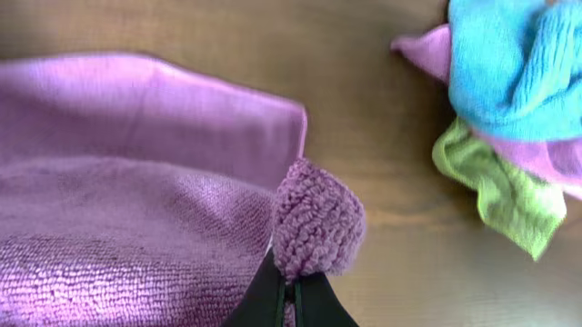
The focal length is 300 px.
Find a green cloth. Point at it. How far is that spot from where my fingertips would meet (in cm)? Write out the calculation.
Where the fingertips would meet: pixel (287, 270), depth ≈ 9.5 cm
Green cloth: pixel (520, 201), depth ≈ 27.6 cm
Forward = object depth - fingertip depth = 27.6 - 9.5 = 18.1 cm
Right of the fingertips ≈ 22.0 cm
Down from the fingertips ≈ 0.2 cm
Total distance = √(forward² + right² + down²) = √(18.1² + 22.0² + 0.2²) = 28.5 cm
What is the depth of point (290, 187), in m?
0.084
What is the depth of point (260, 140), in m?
0.257
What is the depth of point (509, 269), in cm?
29.5
